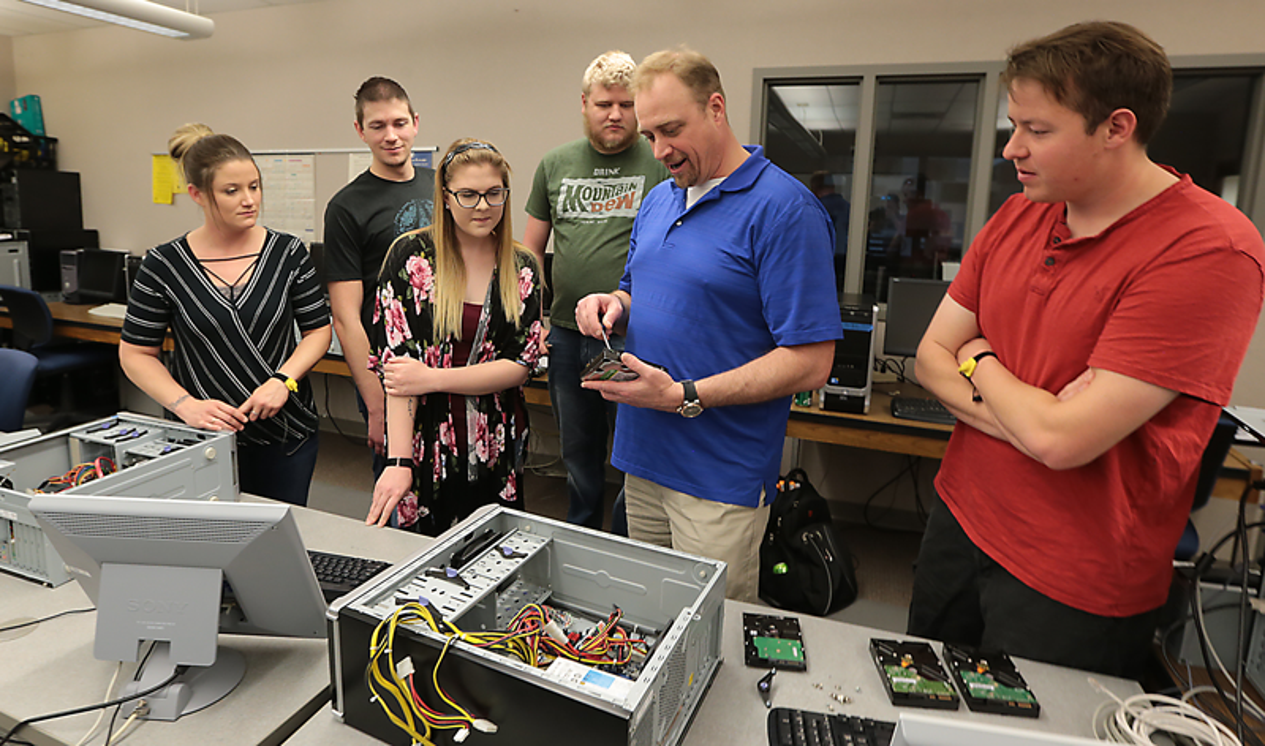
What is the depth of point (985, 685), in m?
1.03
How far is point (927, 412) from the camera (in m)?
2.71
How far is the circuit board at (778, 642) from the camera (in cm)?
112.7
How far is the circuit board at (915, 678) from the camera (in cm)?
104.8
